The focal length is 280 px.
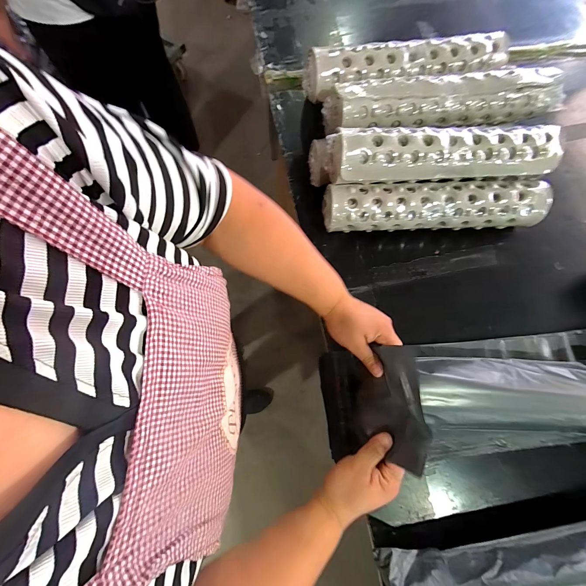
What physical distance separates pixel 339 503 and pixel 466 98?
0.665 metres

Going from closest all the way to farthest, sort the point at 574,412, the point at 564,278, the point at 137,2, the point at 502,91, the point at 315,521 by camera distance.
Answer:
the point at 315,521, the point at 574,412, the point at 502,91, the point at 564,278, the point at 137,2

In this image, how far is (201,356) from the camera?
253 mm

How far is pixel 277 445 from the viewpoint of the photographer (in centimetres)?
122.1

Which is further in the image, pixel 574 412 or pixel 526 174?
pixel 526 174

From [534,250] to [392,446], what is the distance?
509mm

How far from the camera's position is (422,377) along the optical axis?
406 mm

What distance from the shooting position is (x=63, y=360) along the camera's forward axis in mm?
163

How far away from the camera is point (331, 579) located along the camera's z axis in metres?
1.319

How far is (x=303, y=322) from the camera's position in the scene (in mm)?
1345

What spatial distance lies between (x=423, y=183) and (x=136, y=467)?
1.897ft

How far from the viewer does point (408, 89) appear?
0.484 m

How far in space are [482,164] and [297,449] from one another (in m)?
1.173

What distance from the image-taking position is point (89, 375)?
0.175 metres

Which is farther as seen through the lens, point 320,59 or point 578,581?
point 320,59

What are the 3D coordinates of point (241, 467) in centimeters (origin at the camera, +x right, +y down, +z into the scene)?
(-21.2, 72.0, 117.4)

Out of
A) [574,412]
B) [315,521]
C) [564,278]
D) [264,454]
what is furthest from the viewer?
[264,454]

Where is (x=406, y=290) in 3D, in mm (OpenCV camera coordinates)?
(219, -5, 548)

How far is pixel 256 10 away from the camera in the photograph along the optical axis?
75.7cm

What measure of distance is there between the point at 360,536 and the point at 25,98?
6.176ft

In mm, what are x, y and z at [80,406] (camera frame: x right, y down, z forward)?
(-128, 68, 171)

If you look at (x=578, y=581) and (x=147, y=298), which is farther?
(x=578, y=581)

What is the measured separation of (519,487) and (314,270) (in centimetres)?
49.0
